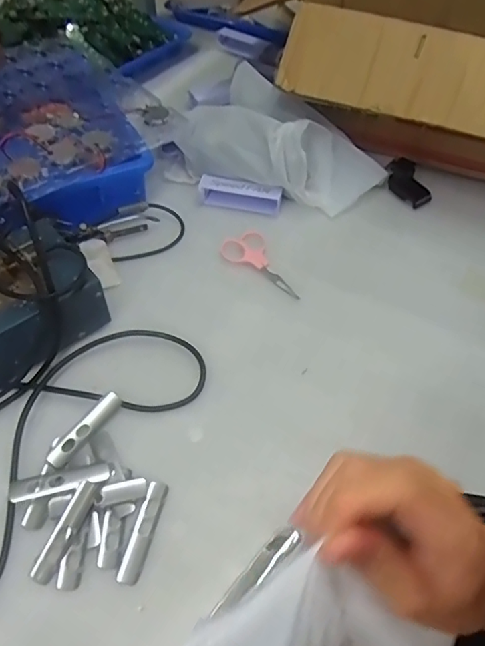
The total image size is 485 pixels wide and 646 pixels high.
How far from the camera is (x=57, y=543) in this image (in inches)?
15.70

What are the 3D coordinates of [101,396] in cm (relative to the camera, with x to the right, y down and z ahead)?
(-13.0, 6.7, 47.3)

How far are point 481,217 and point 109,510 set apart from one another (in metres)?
0.554

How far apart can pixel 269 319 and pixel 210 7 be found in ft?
2.177

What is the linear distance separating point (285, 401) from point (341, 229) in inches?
9.41

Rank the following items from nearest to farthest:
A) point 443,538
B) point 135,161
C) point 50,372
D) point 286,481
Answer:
point 443,538, point 286,481, point 50,372, point 135,161

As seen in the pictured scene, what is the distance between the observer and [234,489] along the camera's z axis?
437 millimetres

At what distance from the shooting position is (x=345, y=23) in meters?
0.574

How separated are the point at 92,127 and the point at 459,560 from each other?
0.558 m

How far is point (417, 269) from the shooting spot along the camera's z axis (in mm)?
595

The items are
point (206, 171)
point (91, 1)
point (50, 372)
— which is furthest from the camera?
point (91, 1)

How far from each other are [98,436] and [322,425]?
20.0 centimetres

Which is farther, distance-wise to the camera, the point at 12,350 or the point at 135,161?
the point at 135,161

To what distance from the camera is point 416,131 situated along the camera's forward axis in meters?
0.634

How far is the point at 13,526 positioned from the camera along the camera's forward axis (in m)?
0.408

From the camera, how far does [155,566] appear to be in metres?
0.397

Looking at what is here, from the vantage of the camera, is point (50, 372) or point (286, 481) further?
point (50, 372)

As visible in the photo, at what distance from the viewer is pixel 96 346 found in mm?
509

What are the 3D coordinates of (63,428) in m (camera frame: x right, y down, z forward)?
(-0.158, 0.094, 0.456)

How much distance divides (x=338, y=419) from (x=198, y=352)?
0.485ft

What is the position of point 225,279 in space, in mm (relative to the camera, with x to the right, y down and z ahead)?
(-19, -47, 567)

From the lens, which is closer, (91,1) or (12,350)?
(12,350)

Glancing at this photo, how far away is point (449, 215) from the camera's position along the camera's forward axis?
64.6cm
